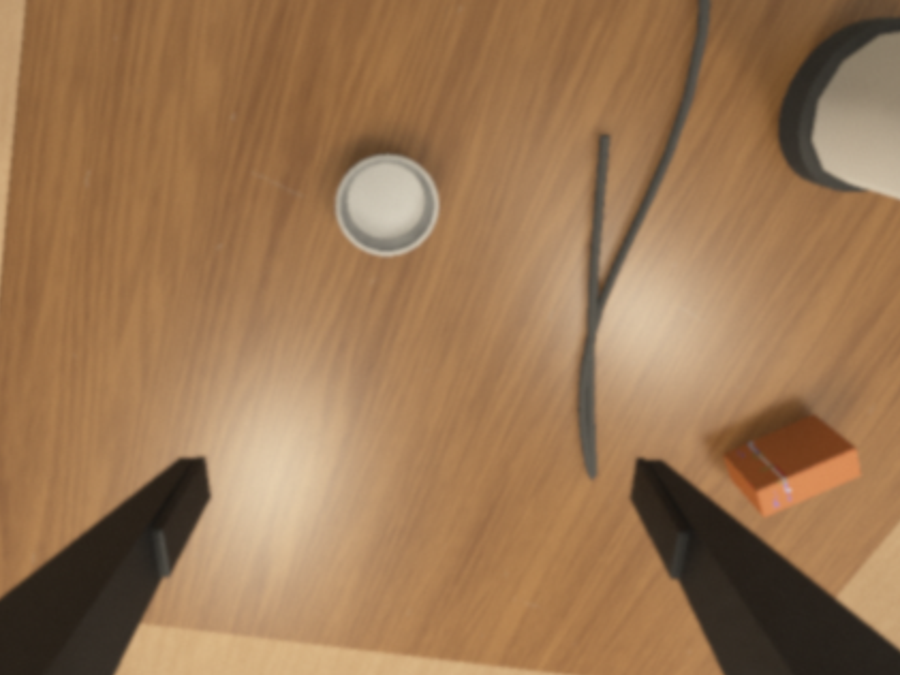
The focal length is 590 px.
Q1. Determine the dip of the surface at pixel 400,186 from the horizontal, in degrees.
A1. 0

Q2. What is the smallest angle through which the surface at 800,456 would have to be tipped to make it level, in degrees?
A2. 90

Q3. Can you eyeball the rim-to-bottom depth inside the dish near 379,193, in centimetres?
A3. 1.0

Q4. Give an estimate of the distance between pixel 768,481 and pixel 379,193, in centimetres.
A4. 32.2

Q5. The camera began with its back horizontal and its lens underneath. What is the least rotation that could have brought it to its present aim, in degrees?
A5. 29

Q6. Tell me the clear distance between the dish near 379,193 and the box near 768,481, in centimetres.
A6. 28.3

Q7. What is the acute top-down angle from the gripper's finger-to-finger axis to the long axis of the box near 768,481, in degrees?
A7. 26

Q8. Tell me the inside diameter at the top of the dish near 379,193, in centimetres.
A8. 5.0

